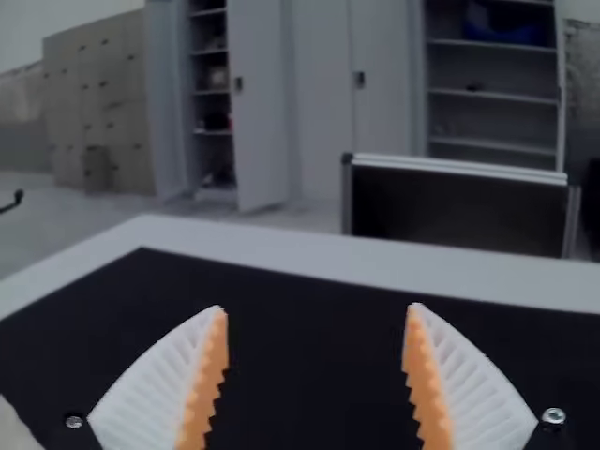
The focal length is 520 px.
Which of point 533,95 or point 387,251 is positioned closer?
point 387,251

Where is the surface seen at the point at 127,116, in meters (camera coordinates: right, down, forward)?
(-1.721, -1.130, 4.616)

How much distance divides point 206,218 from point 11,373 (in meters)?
3.378

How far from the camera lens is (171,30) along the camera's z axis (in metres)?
3.957

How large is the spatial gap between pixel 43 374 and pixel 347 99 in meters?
3.342

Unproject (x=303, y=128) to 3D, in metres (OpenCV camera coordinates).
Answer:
(-0.029, -0.806, 3.922)

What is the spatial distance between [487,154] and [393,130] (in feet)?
2.418

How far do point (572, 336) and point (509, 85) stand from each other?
10.373 ft

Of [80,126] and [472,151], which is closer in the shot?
[472,151]

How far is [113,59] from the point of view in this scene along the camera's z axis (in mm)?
4502

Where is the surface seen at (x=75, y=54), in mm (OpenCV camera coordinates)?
(-2506, -1942, 4767)

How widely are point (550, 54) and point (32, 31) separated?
5597 millimetres

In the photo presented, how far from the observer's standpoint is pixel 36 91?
17.207ft

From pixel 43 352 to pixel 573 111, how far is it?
3819 millimetres

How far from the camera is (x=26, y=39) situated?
16.734 ft

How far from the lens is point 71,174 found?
5.312m

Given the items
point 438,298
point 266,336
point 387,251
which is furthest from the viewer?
point 387,251

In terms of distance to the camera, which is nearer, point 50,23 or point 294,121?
point 294,121

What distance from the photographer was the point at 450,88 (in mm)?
3598

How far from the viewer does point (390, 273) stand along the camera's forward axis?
3.135 feet

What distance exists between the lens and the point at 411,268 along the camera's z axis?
972 mm

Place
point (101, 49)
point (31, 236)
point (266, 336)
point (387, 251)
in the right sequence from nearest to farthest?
point (266, 336) → point (387, 251) → point (31, 236) → point (101, 49)

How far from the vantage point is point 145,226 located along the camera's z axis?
1296 millimetres
